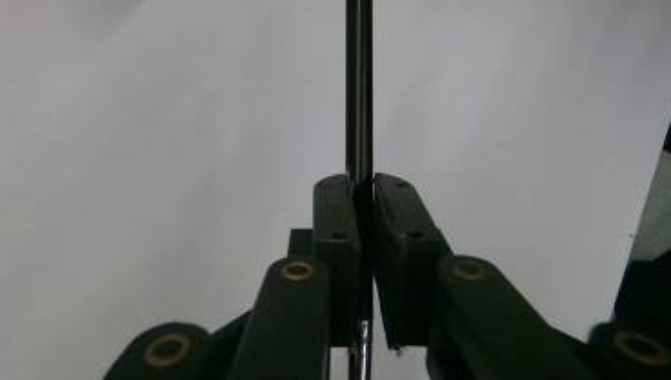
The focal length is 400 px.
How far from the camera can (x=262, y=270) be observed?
0.584ft

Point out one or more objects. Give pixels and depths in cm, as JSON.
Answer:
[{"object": "rod", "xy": [357, 68], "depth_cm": 9.1}]

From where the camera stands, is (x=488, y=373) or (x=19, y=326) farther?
(x=19, y=326)

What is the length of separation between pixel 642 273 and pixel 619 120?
0.14 meters

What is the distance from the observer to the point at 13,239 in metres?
0.18

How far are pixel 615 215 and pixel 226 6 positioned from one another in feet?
0.76

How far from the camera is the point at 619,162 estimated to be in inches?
7.95

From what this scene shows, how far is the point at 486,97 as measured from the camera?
211 millimetres

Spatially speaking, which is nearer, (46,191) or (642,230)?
(46,191)

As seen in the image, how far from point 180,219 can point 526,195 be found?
0.17 m

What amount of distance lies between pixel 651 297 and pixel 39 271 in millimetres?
359

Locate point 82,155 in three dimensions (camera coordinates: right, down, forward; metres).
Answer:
(-0.126, -0.017, 0.191)

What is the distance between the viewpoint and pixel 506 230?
18.9cm

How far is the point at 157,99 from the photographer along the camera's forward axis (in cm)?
20.2

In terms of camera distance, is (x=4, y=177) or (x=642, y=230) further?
(x=642, y=230)

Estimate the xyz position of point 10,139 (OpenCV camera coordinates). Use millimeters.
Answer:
(-165, -26, 192)

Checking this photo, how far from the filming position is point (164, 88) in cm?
20.4

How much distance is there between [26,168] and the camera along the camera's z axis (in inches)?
7.38
